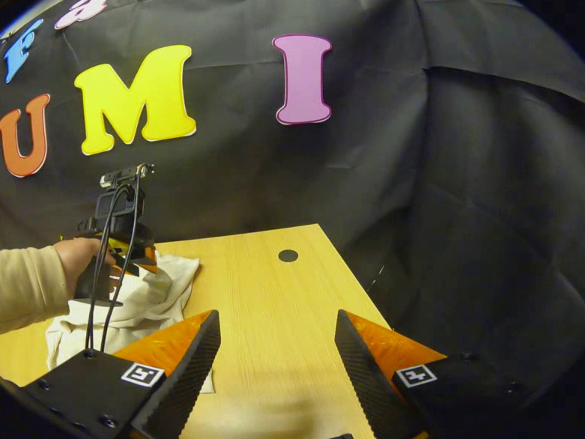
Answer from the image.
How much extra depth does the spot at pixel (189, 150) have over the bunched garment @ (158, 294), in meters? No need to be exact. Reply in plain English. Around 0.13 meters, I think.
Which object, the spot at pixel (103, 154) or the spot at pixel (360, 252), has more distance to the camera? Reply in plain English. Farther: the spot at pixel (360, 252)
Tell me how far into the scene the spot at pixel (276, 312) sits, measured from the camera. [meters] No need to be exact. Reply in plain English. Its depth is about 0.47 meters.
